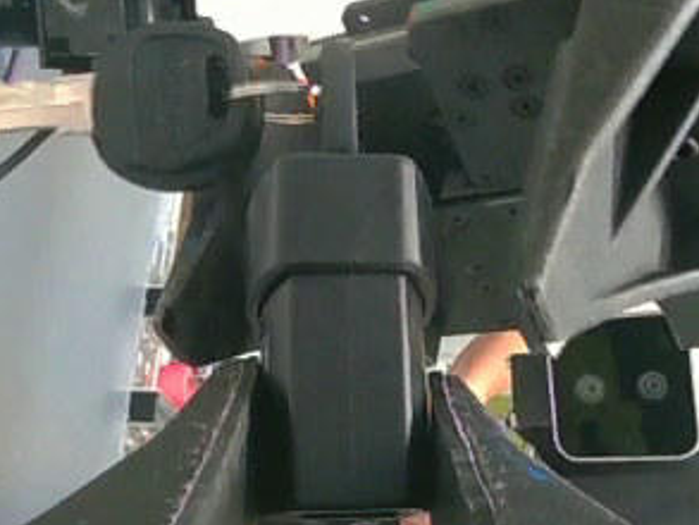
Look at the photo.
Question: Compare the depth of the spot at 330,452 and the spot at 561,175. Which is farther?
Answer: spot at 561,175

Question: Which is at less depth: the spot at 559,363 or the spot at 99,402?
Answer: spot at 559,363

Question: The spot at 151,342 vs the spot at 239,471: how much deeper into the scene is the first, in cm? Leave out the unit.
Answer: 82.5

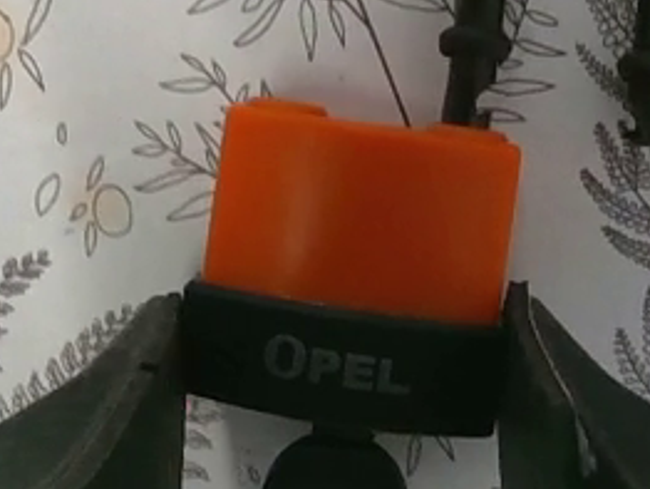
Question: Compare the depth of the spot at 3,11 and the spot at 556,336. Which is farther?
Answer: spot at 3,11

